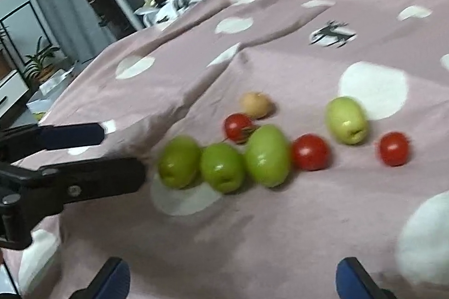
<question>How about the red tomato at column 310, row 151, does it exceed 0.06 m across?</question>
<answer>No.</answer>
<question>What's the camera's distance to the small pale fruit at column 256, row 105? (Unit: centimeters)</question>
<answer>Around 26.2 cm.</answer>
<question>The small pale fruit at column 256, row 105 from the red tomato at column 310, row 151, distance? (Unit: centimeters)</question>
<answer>Around 8.5 cm.</answer>
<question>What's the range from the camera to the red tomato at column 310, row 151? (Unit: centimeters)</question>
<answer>Around 20.3 cm.</answer>
